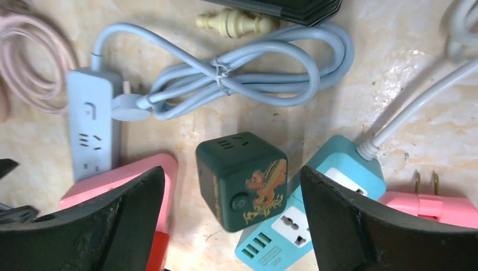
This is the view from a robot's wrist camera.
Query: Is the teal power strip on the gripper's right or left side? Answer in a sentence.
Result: To line up with the teal power strip, the gripper must shift right.
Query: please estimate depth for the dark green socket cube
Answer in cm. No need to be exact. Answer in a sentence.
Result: The distance between the lens and the dark green socket cube is 17 centimeters.
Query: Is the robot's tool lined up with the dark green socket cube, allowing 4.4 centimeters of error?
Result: Yes.
